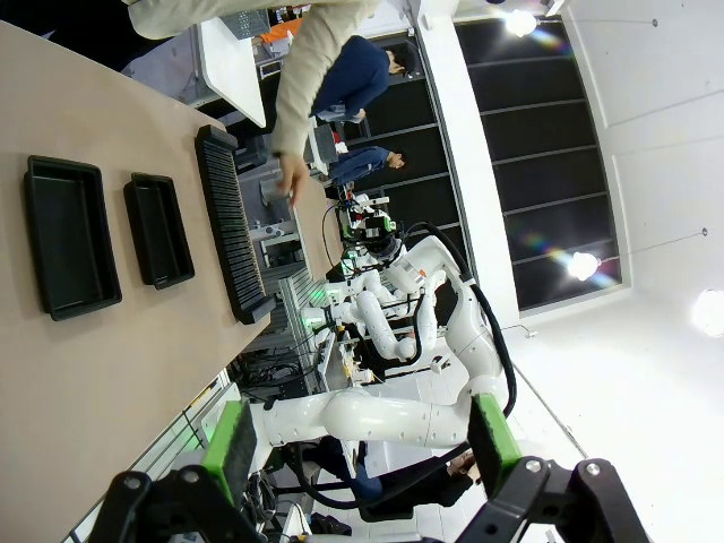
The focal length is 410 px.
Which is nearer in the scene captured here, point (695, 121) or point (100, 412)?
point (100, 412)

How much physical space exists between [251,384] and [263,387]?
121 millimetres

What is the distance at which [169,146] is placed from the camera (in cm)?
74.1

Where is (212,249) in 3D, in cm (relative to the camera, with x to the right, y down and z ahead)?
(-33.8, -6.3, 87.8)

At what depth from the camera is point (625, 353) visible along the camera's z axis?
4147 mm

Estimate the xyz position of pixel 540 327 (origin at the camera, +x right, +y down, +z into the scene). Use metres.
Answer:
(2.635, 0.742, 5.636)

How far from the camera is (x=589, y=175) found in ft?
18.075

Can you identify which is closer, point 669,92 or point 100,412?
point 100,412

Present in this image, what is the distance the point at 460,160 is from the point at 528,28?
238.7cm

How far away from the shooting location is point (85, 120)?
47.3cm

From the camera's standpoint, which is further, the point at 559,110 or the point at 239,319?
the point at 559,110

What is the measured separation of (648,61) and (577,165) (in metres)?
2.067

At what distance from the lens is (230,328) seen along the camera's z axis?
89.1 centimetres

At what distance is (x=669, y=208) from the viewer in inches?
167.04

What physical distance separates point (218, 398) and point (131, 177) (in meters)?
0.649

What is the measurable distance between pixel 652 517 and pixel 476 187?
4.689 metres

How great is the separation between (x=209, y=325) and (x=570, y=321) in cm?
572.1

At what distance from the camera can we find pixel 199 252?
0.814m

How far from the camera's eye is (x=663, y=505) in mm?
2053

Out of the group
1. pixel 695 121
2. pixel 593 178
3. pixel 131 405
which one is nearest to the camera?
pixel 131 405

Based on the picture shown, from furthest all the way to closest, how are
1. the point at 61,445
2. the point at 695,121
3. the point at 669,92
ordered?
the point at 669,92
the point at 695,121
the point at 61,445

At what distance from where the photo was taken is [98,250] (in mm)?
470

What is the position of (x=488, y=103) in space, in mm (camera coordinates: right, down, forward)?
(1843, -2542, 5420)
